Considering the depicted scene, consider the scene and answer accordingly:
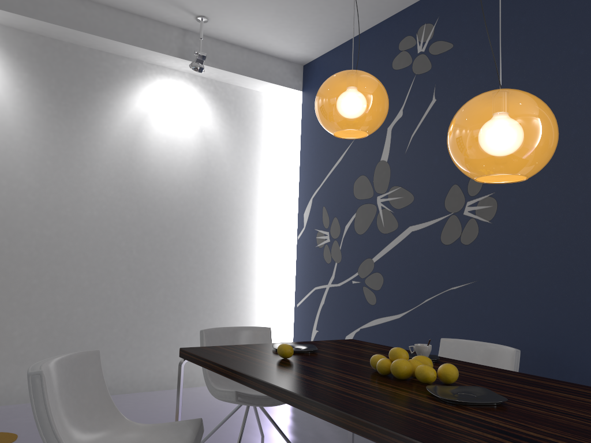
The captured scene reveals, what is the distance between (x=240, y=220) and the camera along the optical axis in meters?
5.53

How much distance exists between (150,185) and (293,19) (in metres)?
2.08

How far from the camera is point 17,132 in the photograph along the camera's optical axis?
14.5ft

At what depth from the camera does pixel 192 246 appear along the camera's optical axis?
5.21 meters

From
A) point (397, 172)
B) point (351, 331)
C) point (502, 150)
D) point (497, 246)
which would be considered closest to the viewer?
point (502, 150)

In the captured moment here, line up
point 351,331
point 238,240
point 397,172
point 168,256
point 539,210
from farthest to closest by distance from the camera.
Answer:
point 238,240
point 168,256
point 351,331
point 397,172
point 539,210

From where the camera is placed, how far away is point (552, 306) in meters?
3.13

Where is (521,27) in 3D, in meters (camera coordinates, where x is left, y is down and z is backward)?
(-1.53, -1.31, -3.47)

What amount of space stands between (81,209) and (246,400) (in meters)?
2.70

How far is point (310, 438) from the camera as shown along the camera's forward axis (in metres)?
3.69

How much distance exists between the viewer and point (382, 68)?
182 inches

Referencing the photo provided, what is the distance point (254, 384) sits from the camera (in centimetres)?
192

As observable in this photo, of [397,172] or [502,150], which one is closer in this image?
[502,150]

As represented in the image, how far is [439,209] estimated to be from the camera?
394 centimetres

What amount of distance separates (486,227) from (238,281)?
2789 millimetres

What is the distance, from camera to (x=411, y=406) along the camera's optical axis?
1.58 meters

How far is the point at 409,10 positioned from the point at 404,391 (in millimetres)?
3613

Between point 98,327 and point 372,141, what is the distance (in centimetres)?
302

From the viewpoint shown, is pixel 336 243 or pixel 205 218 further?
pixel 205 218

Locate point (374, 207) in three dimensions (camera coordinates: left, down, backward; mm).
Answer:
(-702, -126, -4558)

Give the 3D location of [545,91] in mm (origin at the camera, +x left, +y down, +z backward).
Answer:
(-1604, -836, -3289)

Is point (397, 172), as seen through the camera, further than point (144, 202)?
No

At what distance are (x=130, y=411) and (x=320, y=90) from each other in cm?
316
